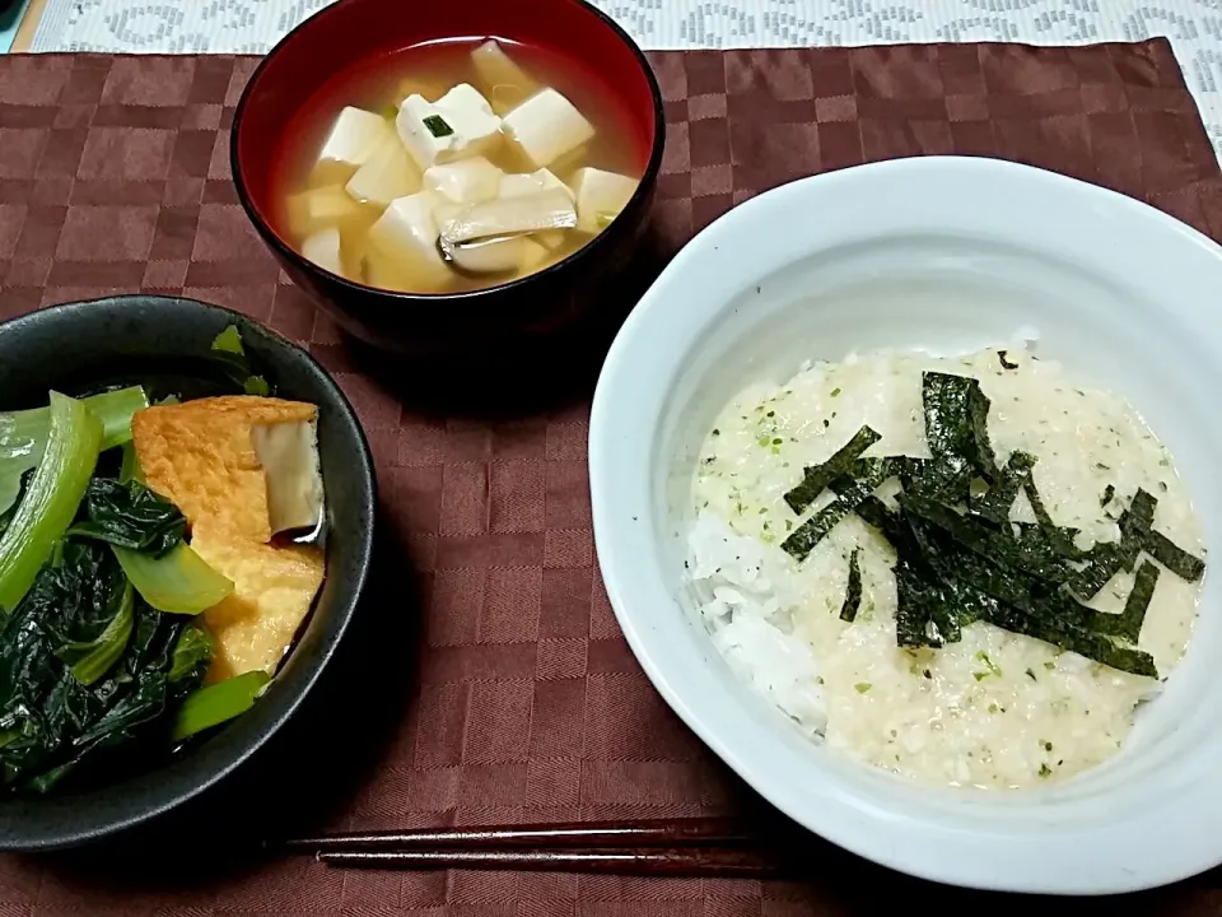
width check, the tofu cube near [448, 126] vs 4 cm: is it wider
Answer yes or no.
no
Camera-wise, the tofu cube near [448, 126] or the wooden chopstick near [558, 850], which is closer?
the wooden chopstick
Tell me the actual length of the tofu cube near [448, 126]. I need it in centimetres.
roughly 2.9 cm
